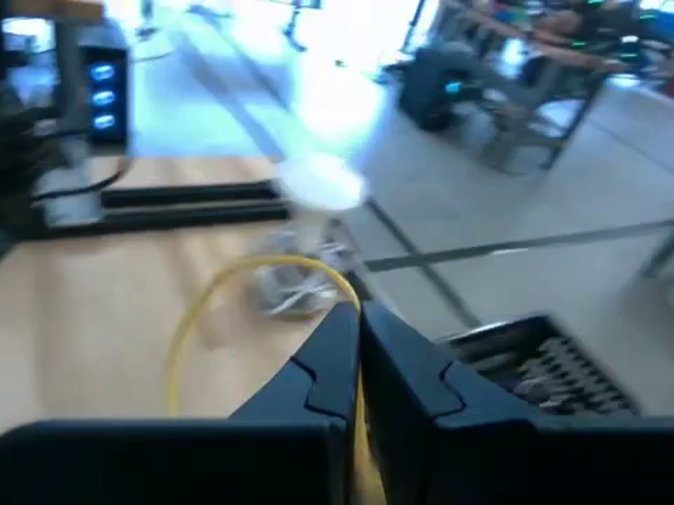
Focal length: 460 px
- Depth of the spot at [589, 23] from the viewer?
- Seen from the camera, the spot at [589, 23] lies at a depth of 317.2 cm.
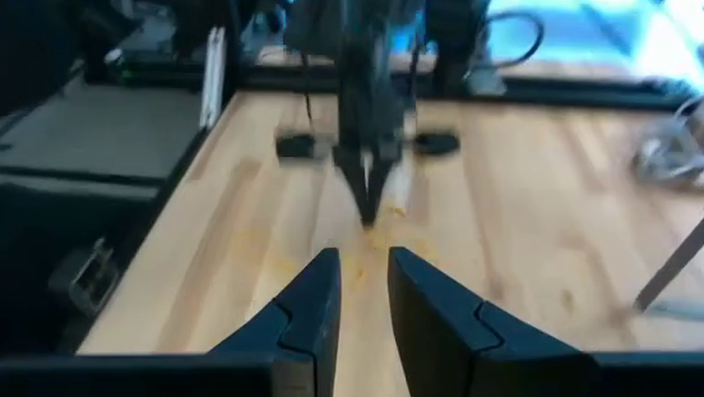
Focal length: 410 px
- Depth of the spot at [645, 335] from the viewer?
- Seen from the camera, the spot at [645, 335] lies at a depth of 38.4 cm.
